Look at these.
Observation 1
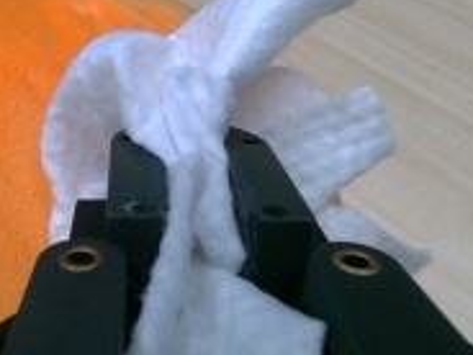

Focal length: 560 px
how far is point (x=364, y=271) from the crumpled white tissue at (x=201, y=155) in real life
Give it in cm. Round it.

~3 centimeters

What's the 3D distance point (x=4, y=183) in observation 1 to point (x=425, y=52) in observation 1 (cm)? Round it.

~21 centimeters

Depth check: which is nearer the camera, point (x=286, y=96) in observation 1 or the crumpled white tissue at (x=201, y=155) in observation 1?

the crumpled white tissue at (x=201, y=155) in observation 1

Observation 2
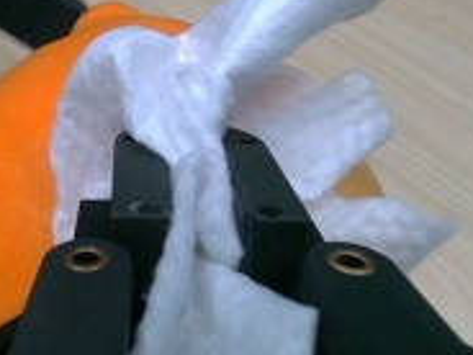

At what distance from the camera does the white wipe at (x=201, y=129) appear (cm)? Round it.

~10 centimeters

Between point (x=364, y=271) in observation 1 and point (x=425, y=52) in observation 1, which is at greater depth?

point (x=425, y=52) in observation 1

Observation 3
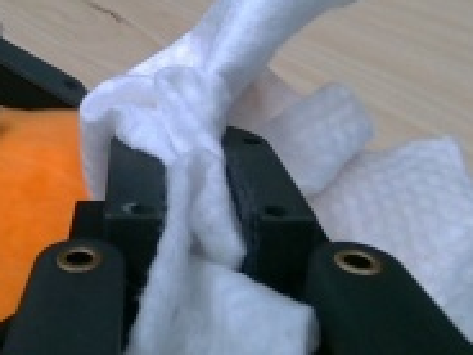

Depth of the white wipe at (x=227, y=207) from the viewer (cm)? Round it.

~9 centimeters

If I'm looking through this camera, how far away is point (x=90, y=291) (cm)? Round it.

~6 centimeters

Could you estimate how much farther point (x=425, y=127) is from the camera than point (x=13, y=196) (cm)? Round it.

~17 centimeters

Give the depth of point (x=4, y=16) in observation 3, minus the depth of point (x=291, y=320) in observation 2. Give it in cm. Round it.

33 centimeters

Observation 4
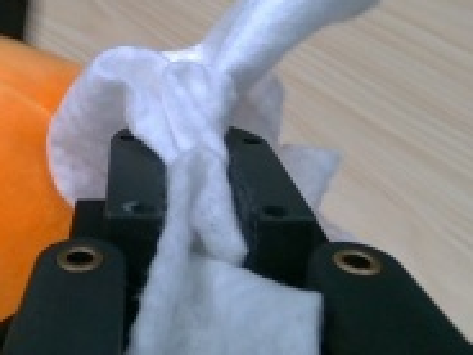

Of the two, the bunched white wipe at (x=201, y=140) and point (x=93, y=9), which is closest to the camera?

the bunched white wipe at (x=201, y=140)

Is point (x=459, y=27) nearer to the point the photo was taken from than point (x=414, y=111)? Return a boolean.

false

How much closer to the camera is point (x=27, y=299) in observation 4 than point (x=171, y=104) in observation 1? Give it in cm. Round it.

4 centimeters

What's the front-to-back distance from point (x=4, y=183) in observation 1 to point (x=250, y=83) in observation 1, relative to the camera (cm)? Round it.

~2 centimeters

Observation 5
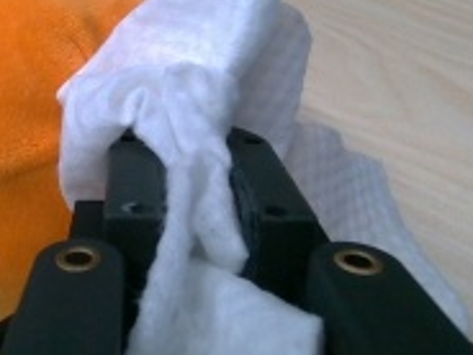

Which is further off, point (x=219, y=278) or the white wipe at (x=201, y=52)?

the white wipe at (x=201, y=52)

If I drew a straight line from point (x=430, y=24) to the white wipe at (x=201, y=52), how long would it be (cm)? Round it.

~15 centimeters

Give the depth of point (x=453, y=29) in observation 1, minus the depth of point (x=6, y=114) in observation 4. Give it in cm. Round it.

17 centimeters

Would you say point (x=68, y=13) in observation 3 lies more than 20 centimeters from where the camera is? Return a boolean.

true

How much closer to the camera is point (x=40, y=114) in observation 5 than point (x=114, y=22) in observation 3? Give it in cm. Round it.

26 centimeters

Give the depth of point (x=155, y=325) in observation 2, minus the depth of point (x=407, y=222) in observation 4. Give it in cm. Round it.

-17 centimeters

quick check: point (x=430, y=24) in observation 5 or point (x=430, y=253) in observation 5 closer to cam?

point (x=430, y=253) in observation 5

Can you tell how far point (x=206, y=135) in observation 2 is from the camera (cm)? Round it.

~10 centimeters

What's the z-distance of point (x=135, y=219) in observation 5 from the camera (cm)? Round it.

~7 centimeters

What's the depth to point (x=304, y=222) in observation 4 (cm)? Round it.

~8 centimeters

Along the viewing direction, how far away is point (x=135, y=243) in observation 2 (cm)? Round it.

~8 centimeters

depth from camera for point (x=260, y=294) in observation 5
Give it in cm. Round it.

~7 centimeters

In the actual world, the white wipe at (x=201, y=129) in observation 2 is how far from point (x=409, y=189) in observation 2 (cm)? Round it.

~19 centimeters

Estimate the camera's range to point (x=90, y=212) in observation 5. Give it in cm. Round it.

~8 centimeters

